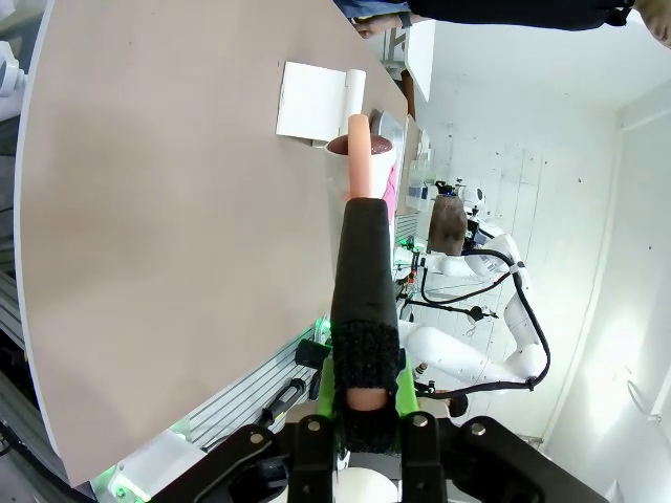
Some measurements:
depth reading for point 514,215 ... 3.6 m
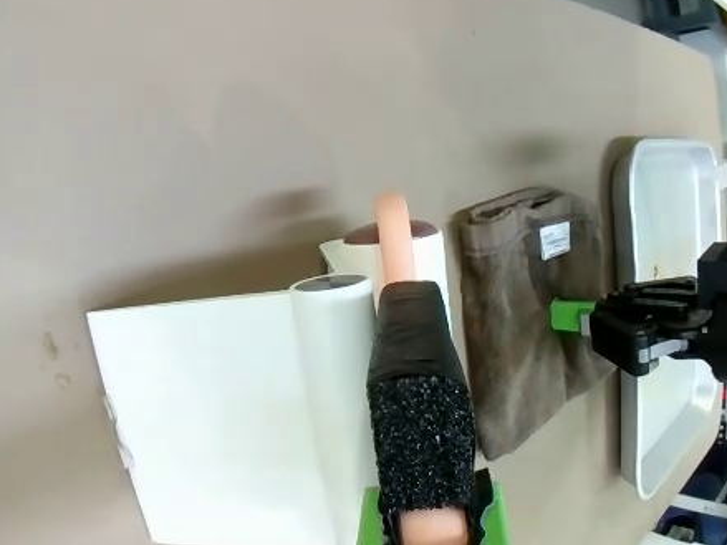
depth reading for point 457,295 ... 0.3 m
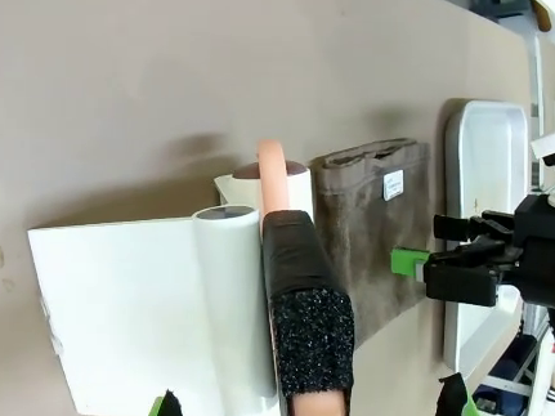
depth reading for point 546,119 ... 1.6 m
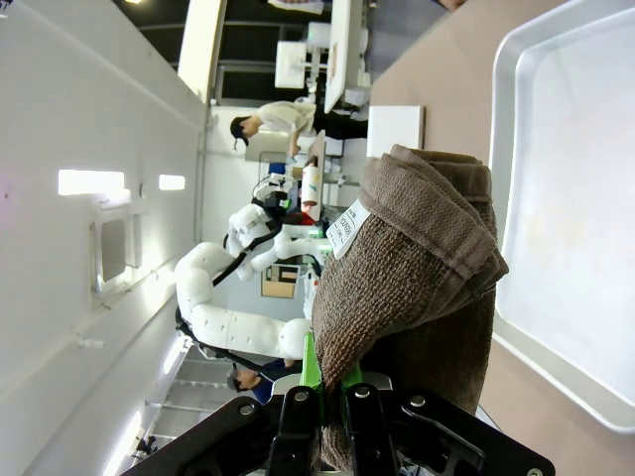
depth reading for point 25,335 ... 1.9 m
